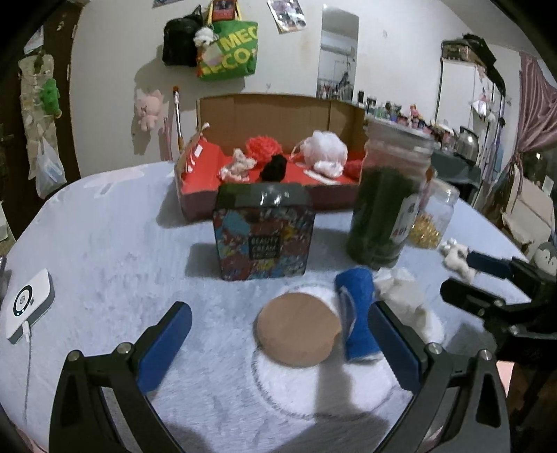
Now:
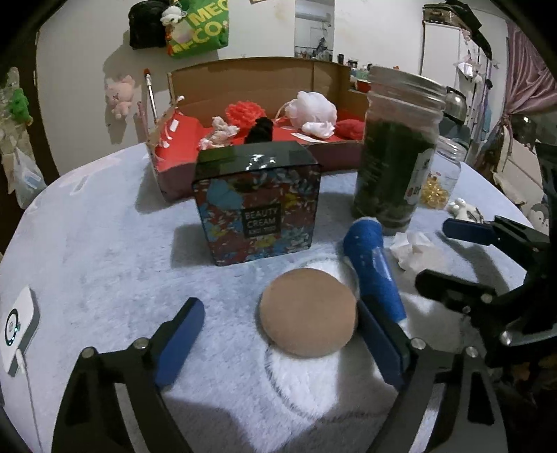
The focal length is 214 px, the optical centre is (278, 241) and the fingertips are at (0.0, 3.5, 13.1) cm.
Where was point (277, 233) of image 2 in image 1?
[276, 259]
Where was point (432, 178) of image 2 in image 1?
[425, 220]
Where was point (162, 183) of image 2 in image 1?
[183, 204]
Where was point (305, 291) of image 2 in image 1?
[295, 310]
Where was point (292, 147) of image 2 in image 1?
[294, 190]
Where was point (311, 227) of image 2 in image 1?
[305, 256]
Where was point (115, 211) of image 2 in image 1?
[137, 221]
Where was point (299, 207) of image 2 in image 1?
[295, 239]
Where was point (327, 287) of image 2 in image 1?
[314, 309]
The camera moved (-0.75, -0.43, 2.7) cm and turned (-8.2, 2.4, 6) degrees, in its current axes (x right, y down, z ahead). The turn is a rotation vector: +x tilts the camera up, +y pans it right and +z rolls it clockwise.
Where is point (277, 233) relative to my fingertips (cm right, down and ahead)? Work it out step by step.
Match in image 1: (276, 259)
Lens distortion: small
Without the rotation = (276, 259) rotated by (8.2, -2.4, -6) degrees = (267, 229)
Parallax in x = 267 - 277 = -10 px
Pixels from centre = 267 - 278 = -11 px
Depth = (focal length · move right - pixels from centre · move ahead) / parallax = (214 · (-0.75) - (-11) · 2.7) / (-10) = (-160.5 - (-29.7)) / (-10) = -130.8 / (-10) = 13.1 cm
Right of the camera = (x - centre x) · depth / focal length = (277 - 278) · 13.1 / 214 = -0.1 cm
Down from the camera = (y - centre y) · depth / focal length = (233 - 241) · 13.1 / 214 = -0.5 cm
From the fingertips = (right, down, depth) - fingertips = (-0.1, -0.5, 13.1) - (0.0, 3.5, 13.1) = (-0.1, -4.0, 0.0) cm
Is that point where the fingertips would close? no
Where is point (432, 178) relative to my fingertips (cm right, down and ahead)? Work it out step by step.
Match in image 1: (425, 220)
Lens distortion: too large to triangulate
Depth by eye ≈ 17.7 cm
Right of the camera ≈ 16.4 cm
Down from the camera ≈ -6.7 cm
From the fingertips = (right, down, depth) - fingertips = (16.4, -6.7, 17.7) - (0.0, 3.5, 13.1) = (16.4, -10.2, 4.6) cm
Is that point where the fingertips would close? no
